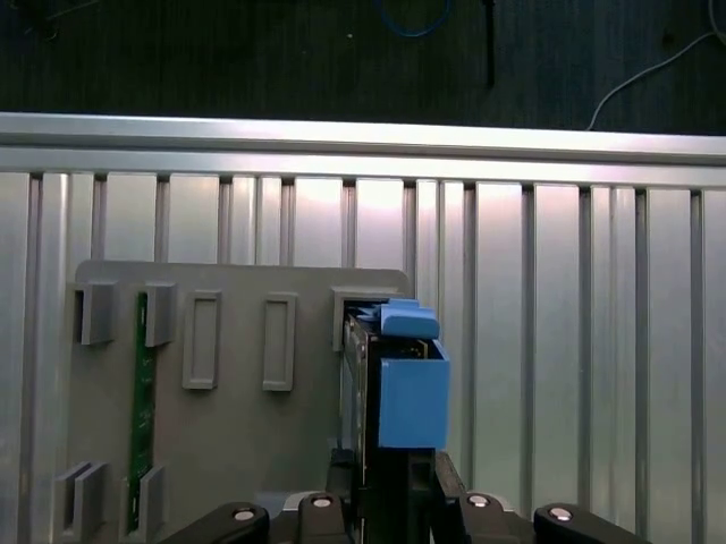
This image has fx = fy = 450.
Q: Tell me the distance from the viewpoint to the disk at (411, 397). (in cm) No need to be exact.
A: 13 cm
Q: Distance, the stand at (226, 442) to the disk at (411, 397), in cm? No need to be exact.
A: 19 cm
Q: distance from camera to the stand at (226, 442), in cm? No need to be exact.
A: 28 cm
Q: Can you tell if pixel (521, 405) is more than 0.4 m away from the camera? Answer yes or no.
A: no
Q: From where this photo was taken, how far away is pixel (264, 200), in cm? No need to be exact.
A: 29 cm
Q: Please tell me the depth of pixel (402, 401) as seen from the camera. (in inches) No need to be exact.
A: 5 in
